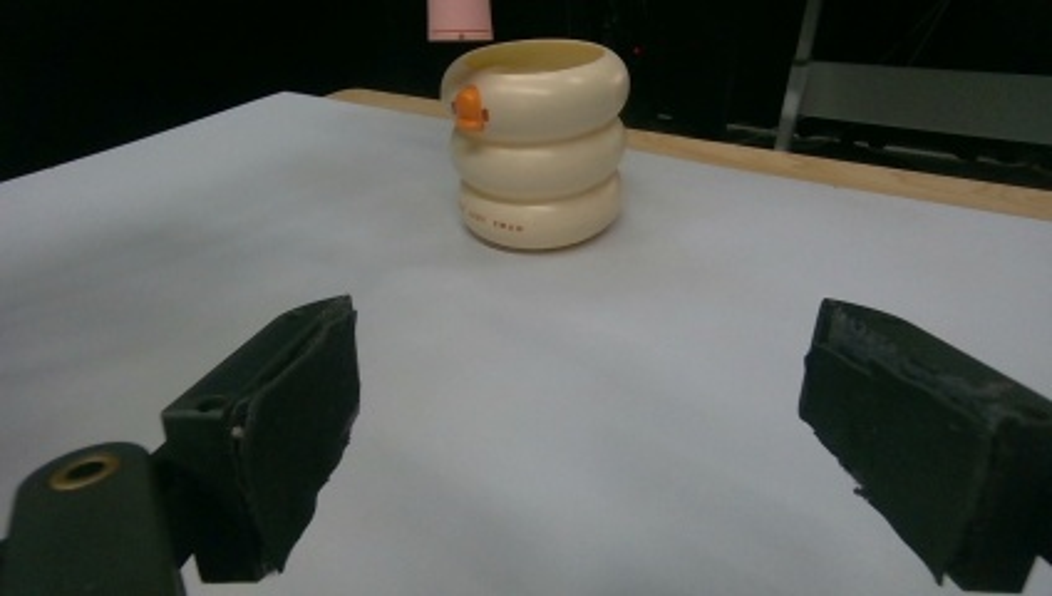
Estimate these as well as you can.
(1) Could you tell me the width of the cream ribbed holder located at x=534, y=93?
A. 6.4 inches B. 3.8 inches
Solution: B
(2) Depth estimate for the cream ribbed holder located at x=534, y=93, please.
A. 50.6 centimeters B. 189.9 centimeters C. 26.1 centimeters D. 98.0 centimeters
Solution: C
